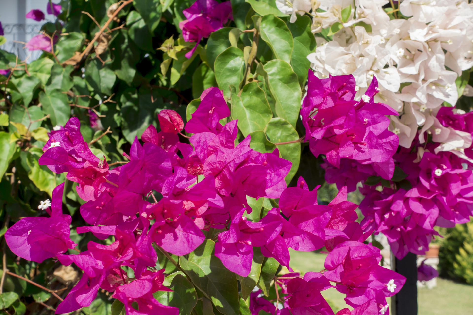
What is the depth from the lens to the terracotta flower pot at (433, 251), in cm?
709.8
